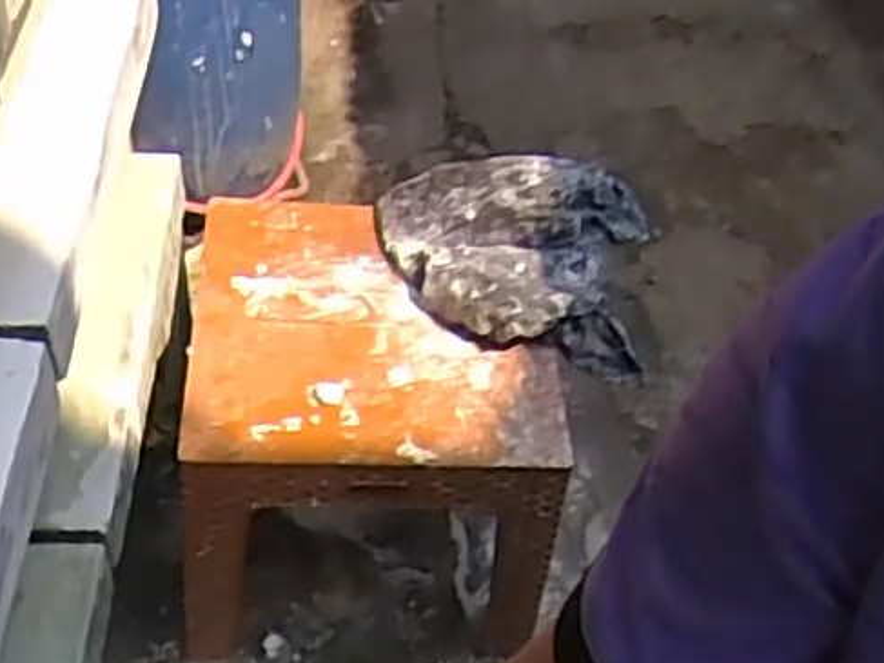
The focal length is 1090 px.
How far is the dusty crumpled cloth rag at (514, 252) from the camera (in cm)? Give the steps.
Endpoints: (377, 236), (654, 236)
True span ≈ 36.0 cm
Apparent span = 654 − 377 = 277 px
Depth = focal length × true span ÷ apparent span = 1090 × 36.0 ÷ 277 = 141.7 cm
